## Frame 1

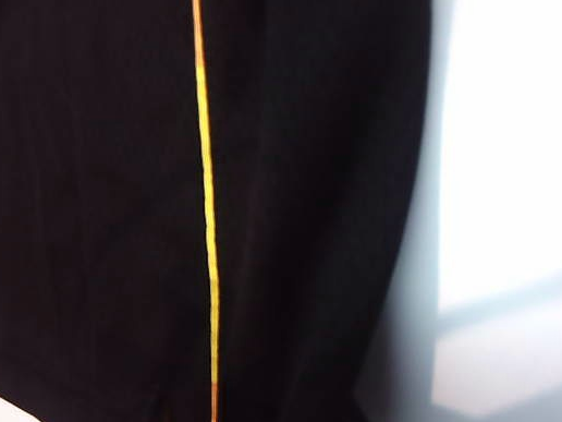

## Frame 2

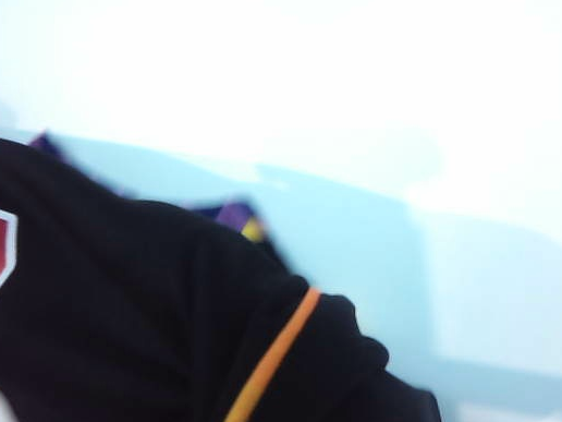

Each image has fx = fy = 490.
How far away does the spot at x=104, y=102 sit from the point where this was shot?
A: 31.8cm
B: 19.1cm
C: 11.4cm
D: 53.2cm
A

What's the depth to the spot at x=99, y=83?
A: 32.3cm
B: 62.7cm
A

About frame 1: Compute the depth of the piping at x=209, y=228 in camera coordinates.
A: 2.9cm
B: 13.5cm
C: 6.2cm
B

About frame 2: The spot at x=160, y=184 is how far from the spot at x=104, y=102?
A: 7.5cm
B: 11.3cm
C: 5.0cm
A

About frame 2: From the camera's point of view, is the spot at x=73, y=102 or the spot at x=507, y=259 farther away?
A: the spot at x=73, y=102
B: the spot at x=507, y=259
A

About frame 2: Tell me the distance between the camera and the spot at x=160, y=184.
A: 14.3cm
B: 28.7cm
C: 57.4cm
B

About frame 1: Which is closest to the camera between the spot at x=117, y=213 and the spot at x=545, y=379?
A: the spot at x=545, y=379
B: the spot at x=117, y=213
A

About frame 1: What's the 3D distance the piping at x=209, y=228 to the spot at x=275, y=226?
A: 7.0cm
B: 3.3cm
B

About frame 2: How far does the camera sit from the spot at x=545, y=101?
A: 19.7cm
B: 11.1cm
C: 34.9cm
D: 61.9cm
A

